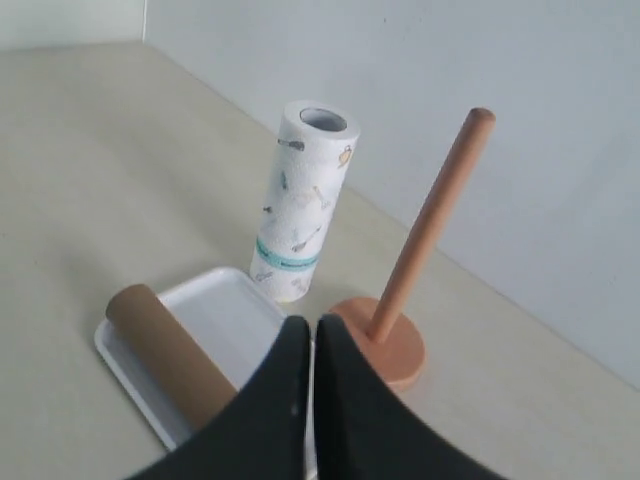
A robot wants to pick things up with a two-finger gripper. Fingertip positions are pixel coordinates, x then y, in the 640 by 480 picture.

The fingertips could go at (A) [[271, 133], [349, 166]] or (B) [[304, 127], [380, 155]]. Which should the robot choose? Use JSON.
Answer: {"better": "A", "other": "finger_hits_object"}

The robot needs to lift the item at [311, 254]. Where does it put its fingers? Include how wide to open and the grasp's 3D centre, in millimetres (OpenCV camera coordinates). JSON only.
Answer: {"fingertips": [[272, 134], [353, 162]], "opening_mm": 90, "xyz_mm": [-6, -75, 516]}

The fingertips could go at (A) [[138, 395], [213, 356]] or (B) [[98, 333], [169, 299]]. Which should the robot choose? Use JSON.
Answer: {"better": "A", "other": "off_balance"}

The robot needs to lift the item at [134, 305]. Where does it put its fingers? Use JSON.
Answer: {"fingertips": [[125, 385], [198, 334]]}

